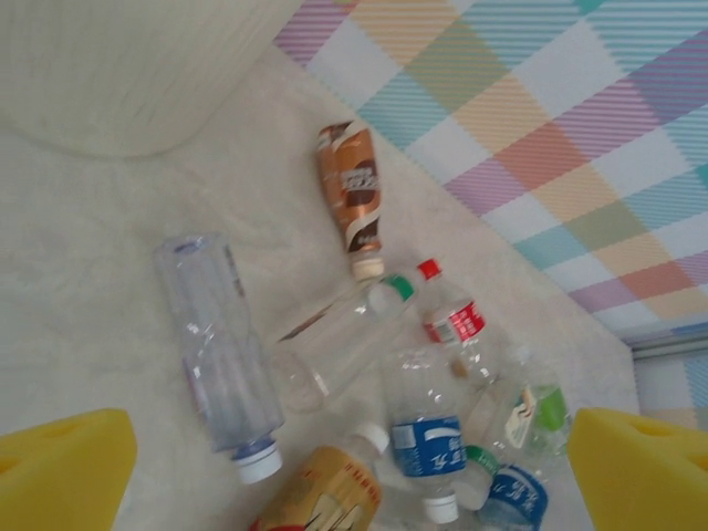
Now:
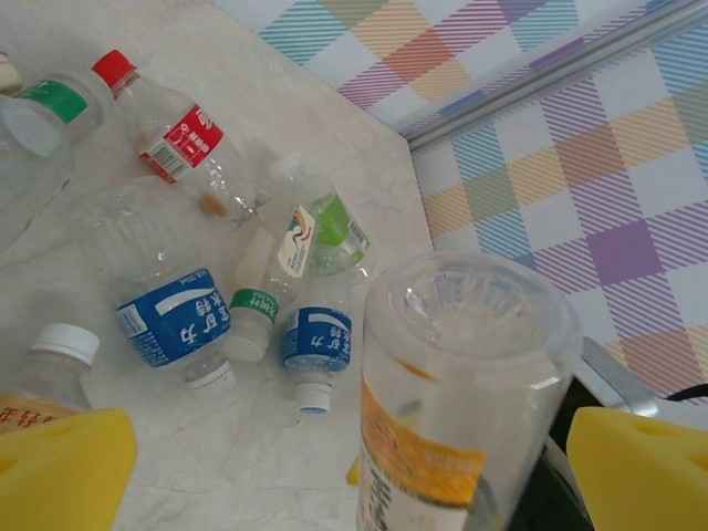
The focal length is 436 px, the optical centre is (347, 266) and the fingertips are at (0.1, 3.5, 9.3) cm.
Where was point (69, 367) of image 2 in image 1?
[371, 453]
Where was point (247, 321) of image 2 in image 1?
[474, 473]
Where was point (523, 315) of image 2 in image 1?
out of view
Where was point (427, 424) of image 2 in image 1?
out of view
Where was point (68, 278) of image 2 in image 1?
[369, 394]
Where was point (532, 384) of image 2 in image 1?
out of view
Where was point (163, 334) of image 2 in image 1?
[424, 453]
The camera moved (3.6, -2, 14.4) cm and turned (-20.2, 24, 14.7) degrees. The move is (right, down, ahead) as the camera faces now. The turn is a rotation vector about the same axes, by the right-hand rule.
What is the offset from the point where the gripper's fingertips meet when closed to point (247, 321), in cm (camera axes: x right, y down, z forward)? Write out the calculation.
Same point in image 1: (474, 473)
Lens distortion: small
With the camera's turn undone = (474, 473) rotated by (20.2, -24, -14.7) degrees = (309, 289)
Disparity in x = 309 - 247 = 62 px
Pixels from centre = 309 - 347 = -38 px
Depth = (focal length * move right - pixels from centre * move ahead) / disparity = (436 * 3.6 - (-38) * 14.4) / 62 = (1569.6 - (-547.2)) / 62 = 2116.8 / 62 = 34.1 cm
Right of the camera = (x - centre x) * depth / focal length = (247 - 347) * 34.1 / 436 = -7.8 cm
Down from the camera = (y - centre y) * depth / focal length = (321 - 266) * 34.1 / 436 = 4.3 cm
Offset = (right, down, depth) - fingertips = (-7.8, 4.3, 34.1) - (0.1, 3.5, 9.3) = (-7.9, 0.8, 24.8) cm
Between the fingers? no
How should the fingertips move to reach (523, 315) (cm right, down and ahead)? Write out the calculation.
Same point in image 1: out of view, so can't triangulate
Depth by eye ~ 12.0 cm
Right of the camera = (x - centre x) * depth / focal length = (523 - 347) * 12.0 / 436 = 4.8 cm
Down from the camera = (y - centre y) * depth / focal length = (315 - 266) * 12.0 / 436 = 1.3 cm
Offset = (right, down, depth) - fingertips = (4.8, 1.3, 12.0) - (0.1, 3.5, 9.3) = (4.7, -2.2, 2.7) cm
Between the fingers? no
